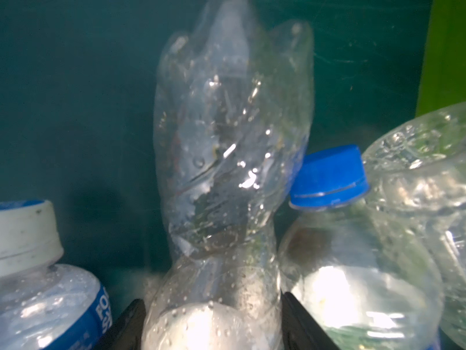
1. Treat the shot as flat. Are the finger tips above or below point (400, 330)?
Above.
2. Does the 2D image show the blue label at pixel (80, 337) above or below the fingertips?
Below.
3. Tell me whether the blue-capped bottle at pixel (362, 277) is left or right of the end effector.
Right.
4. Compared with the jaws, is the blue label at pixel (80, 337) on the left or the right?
Left.
